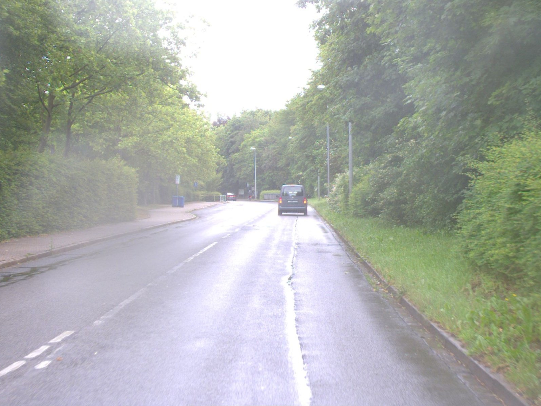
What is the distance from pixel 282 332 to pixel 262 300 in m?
3.19

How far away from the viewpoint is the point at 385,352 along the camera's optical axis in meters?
10.8

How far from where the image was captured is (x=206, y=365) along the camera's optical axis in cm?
977

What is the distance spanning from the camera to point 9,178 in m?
30.8

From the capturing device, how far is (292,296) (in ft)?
52.1

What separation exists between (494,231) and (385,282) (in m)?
3.18

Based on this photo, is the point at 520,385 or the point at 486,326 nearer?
the point at 520,385

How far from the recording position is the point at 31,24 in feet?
85.0

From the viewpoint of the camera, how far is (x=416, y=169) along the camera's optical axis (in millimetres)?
25864

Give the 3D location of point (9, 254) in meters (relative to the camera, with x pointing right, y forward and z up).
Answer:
(-5.68, 25.18, -1.11)

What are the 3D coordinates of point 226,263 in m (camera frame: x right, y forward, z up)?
(-0.86, 22.49, -1.16)

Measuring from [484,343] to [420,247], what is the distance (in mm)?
10705

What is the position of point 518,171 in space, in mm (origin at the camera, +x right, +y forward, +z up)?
(3099, 14484, 392)

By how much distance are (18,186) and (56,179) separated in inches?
186

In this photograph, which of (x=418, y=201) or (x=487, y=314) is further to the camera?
(x=418, y=201)

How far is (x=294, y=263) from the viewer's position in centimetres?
2242

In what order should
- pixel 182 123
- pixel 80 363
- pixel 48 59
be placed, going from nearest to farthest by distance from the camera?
pixel 80 363 → pixel 48 59 → pixel 182 123

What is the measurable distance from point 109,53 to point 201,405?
3049 centimetres

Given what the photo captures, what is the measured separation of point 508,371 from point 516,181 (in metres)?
4.38

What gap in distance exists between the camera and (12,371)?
9.13 m

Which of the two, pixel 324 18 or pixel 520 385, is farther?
pixel 324 18

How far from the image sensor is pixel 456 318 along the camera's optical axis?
464 inches

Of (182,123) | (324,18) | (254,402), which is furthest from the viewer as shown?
(182,123)
